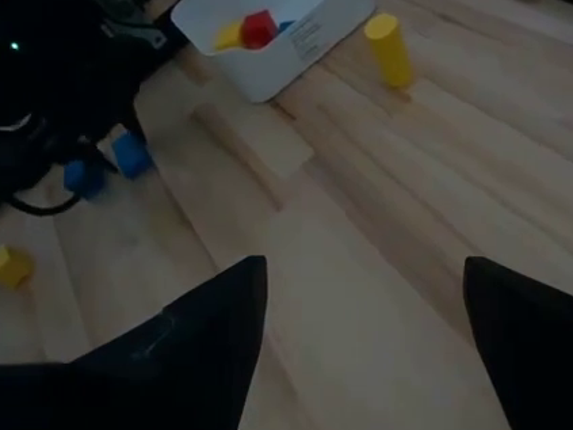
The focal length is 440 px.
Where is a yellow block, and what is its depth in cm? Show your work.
Location: (382, 31)
Edges: (378, 15), (398, 86)
Apparent size = √((398 - 378)² + (86 - 15)²) = 74 px
Real size ≈ 6.4 cm
Depth = focal length · real size / apparent size = 440 · 6.4 / 74 = 38.1 cm
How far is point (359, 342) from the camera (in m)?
0.306
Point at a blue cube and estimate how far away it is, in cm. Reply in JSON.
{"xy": [129, 149], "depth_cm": 49.7}
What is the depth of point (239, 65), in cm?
42.7
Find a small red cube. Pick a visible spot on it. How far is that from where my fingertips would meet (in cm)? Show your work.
Where the fingertips would meet: at (370, 272), depth ≈ 10.9 cm
Small red cube: at (259, 31), depth ≈ 48.7 cm
Ahead = object depth - fingertip depth = 48.7 - 10.9 = 37.8 cm
Right of the fingertips ≈ -8.7 cm
Down from the fingertips ≈ -20.1 cm
Total distance = √(ahead² + right² + down²) = √(37.8² + (-8.7)² + (-20.1)²) = 43.7 cm
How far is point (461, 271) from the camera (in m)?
0.303
